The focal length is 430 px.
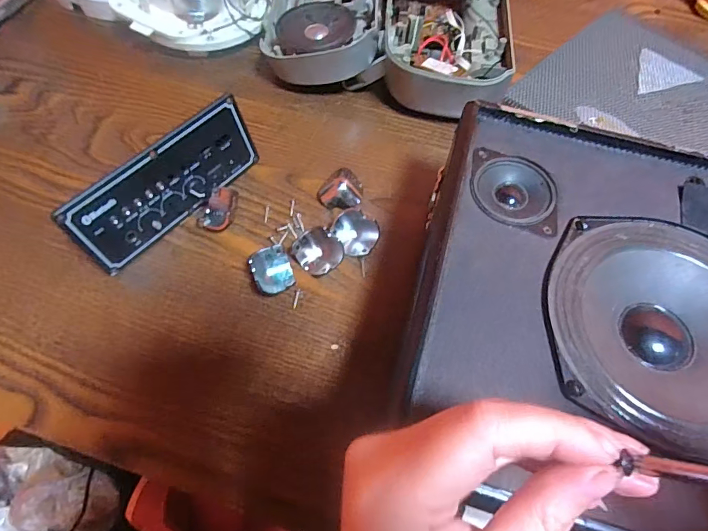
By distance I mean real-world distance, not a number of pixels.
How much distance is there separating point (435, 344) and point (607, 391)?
0.275 ft

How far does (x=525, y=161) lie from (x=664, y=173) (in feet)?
0.284

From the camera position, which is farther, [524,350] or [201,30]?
[201,30]

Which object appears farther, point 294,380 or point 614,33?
point 614,33

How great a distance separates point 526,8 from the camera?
0.492 meters

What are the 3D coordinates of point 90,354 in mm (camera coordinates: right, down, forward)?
(-177, 60, 288)

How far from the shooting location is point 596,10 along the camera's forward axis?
19.11 inches

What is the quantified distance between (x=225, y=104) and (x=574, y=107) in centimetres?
32.9

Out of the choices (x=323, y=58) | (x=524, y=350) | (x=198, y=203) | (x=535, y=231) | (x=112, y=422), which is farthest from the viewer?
(x=323, y=58)

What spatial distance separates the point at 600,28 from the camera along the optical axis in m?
0.468

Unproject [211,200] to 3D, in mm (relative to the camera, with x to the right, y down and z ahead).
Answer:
(-114, -52, 342)

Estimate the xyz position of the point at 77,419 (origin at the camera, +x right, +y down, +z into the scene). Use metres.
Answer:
(-0.174, 0.097, 0.268)

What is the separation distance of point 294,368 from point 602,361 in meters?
0.183

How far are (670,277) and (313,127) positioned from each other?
0.978ft

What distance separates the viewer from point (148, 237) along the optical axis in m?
0.319

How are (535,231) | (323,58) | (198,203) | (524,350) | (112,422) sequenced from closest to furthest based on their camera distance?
(524,350)
(535,231)
(112,422)
(198,203)
(323,58)

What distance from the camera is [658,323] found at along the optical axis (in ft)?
0.775

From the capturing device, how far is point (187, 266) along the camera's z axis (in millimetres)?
324

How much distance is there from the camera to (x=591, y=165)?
0.269 meters

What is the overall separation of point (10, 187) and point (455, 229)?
13.78 inches

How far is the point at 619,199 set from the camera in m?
0.259

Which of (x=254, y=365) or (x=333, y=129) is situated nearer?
(x=254, y=365)

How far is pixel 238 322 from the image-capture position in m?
0.305
